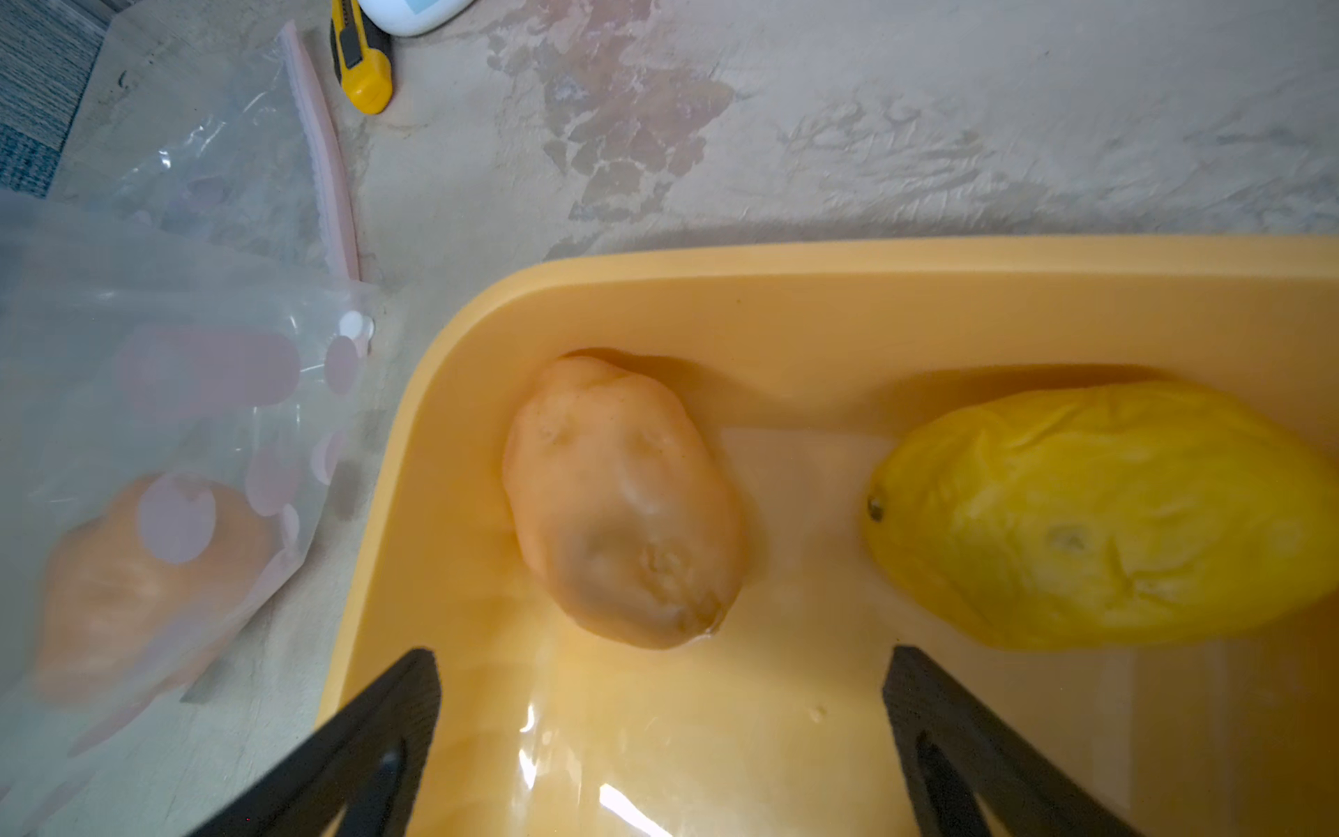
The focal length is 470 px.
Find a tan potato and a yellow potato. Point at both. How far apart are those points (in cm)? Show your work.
Tan potato: pixel (624, 500), depth: about 13.3 cm
Yellow potato: pixel (1102, 513), depth: about 9.7 cm
Offset across the image: about 10.2 cm
Depth offset = 13.3 - 9.7 = 3.6 cm
Straight-line distance = sqrt(offset across the image^2 + depth offset^2) = sqrt(10.2^2 + 3.6^2) = 10.8 cm
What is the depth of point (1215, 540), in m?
0.090
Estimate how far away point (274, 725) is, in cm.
22.5
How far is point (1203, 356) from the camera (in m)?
0.103
